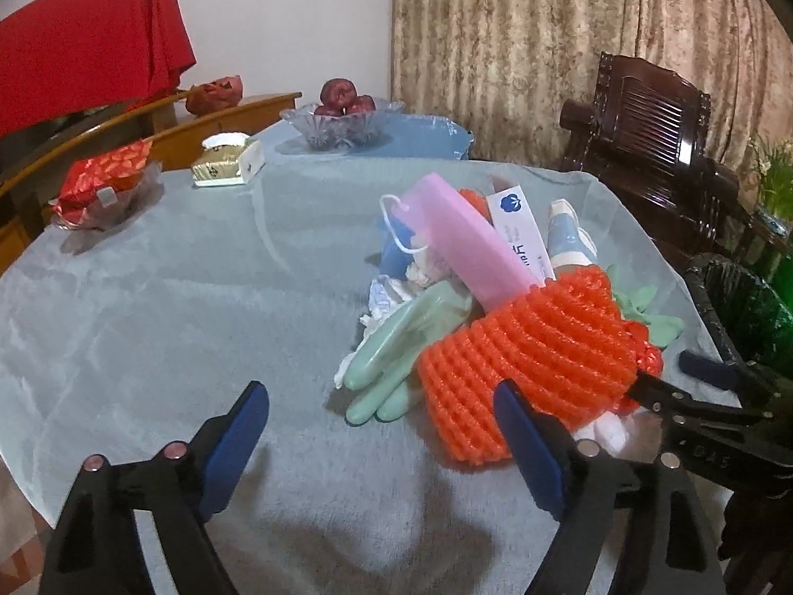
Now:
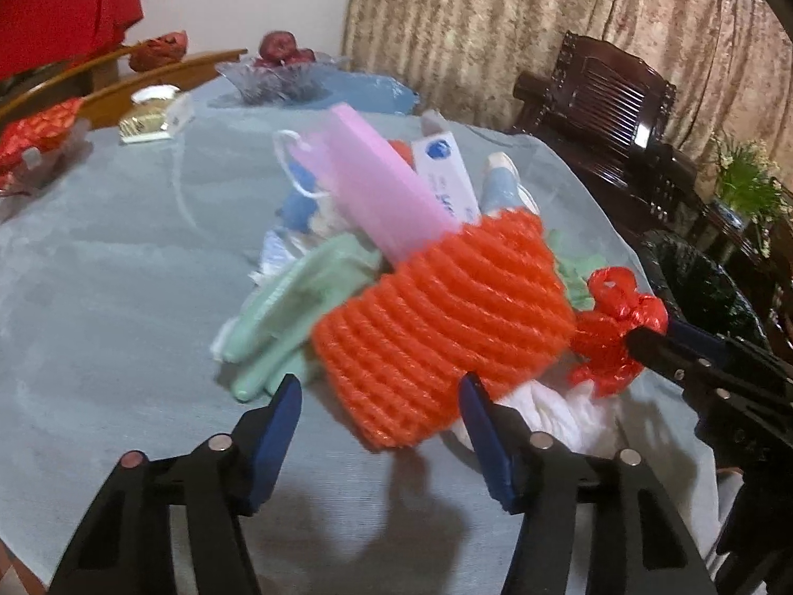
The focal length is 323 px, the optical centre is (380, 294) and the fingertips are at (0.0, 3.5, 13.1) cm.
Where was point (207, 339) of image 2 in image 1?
[317, 372]
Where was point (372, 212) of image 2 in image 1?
[462, 264]
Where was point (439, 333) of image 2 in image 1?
[513, 366]
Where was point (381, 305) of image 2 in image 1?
[471, 341]
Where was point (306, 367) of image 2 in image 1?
[408, 395]
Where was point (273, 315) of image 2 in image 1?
[387, 350]
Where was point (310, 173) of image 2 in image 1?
[409, 231]
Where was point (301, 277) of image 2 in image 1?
[409, 319]
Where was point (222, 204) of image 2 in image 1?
[310, 249]
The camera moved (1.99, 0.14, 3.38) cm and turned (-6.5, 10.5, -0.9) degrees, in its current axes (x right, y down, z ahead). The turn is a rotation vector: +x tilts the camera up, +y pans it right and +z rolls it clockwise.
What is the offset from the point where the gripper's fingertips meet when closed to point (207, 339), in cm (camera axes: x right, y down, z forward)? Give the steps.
Same point in image 1: (317, 372)
Lens distortion: too large to triangulate
Estimated depth ≈ 16.9 cm
Right of the camera ≈ -10.1 cm
Down from the camera ≈ 2.6 cm
Offset = (right, down, depth) - fingertips = (-10.1, 2.6, 16.9) - (0.0, 3.5, 13.1) = (-10.1, -0.9, 3.8) cm
Between the fingers? no
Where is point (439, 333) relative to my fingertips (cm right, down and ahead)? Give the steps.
Same point in image 1: (513, 366)
Lens distortion: too large to triangulate
Estimated depth ≈ 11.5 cm
Right of the camera = (x - centre x) · depth / focal length = (439 - 380) · 11.5 / 323 = 2.1 cm
Down from the camera = (y - centre y) · depth / focal length = (333 - 294) · 11.5 / 323 = 1.4 cm
Offset = (right, down, depth) - fingertips = (2.1, 1.4, 11.5) - (0.0, 3.5, 13.1) = (2.1, -2.1, -1.6) cm
Between the fingers? no
